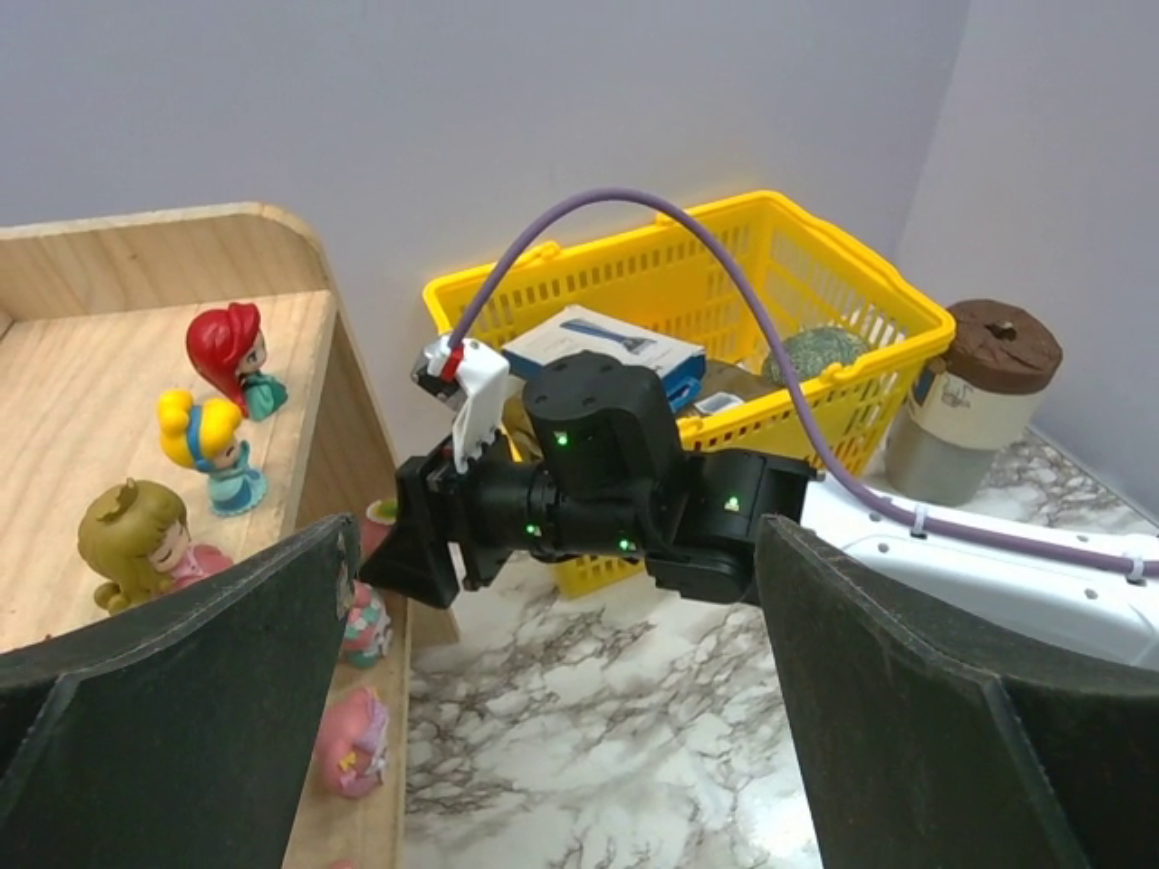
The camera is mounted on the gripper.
Question: Work out how long the red-haired toy located at (223, 339) is. Reply in plain English.
Answer: I'd guess 5.4 cm.

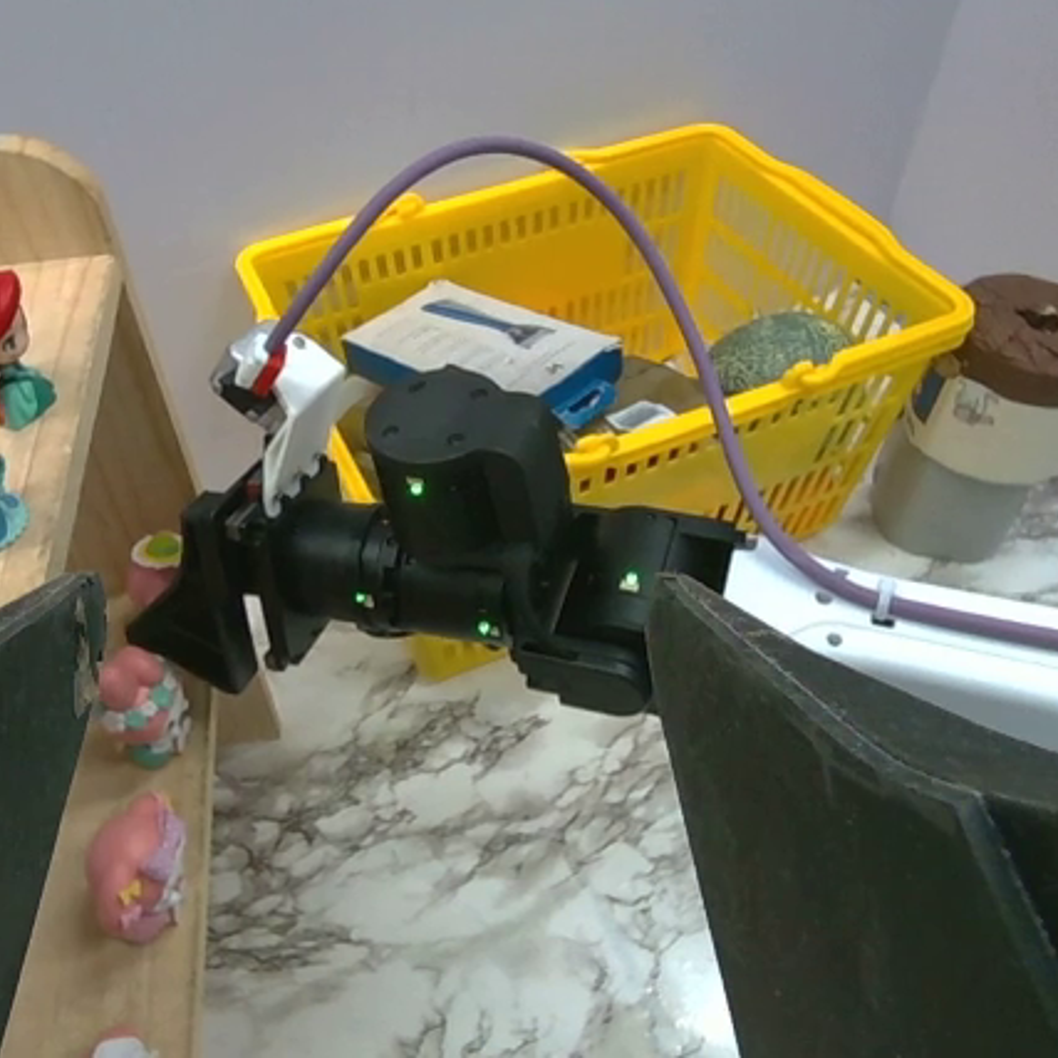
Question: Work out how long the pink toy located at (139, 848) is. Reply in plain English.
Answer: I'd guess 6.2 cm.

